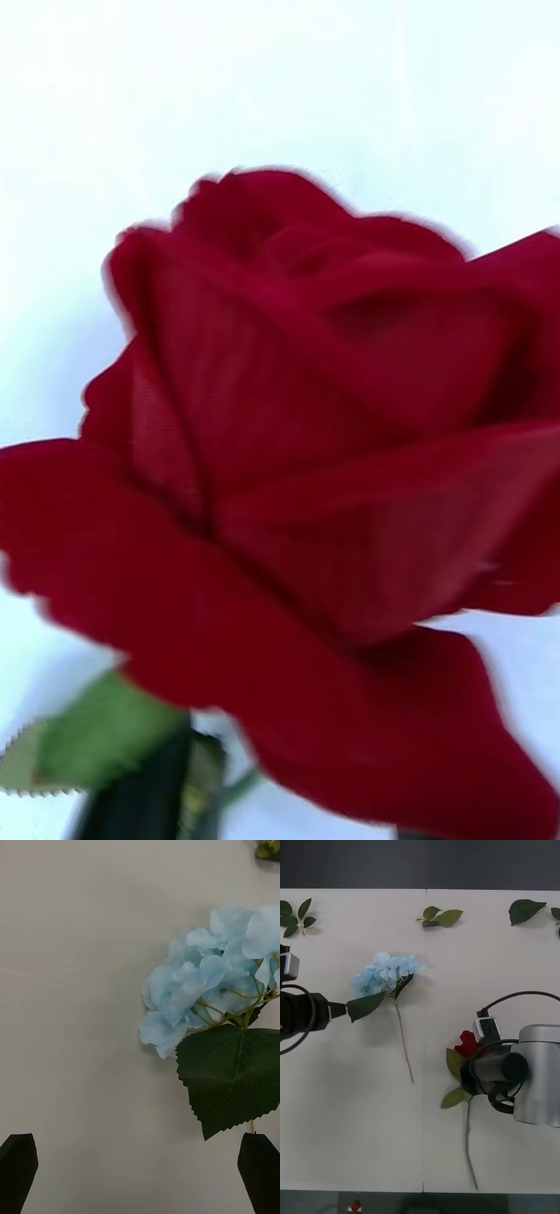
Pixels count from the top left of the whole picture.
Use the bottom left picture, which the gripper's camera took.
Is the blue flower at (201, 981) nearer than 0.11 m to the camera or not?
No

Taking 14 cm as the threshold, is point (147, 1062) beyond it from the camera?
Yes

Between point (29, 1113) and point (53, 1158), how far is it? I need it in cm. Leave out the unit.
4.1

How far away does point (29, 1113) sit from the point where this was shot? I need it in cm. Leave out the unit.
17.8

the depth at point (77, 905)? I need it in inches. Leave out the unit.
8.1

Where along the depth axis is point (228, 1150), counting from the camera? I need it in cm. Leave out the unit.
23.8

